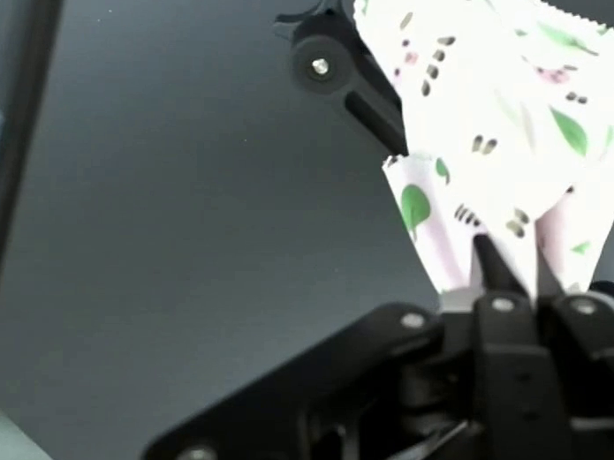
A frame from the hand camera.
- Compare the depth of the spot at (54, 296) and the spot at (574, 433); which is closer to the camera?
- The spot at (574, 433).
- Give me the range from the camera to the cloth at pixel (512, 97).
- 16.4 centimetres.
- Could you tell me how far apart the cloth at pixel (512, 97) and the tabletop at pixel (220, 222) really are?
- 42.9 centimetres.
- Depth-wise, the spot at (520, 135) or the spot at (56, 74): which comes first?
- The spot at (520, 135).
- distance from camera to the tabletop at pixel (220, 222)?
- 57.2 centimetres.
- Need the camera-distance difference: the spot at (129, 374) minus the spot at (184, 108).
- 17.8 centimetres.
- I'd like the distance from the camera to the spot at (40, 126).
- 53.1 centimetres.
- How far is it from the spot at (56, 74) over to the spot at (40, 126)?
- 4.8 centimetres.
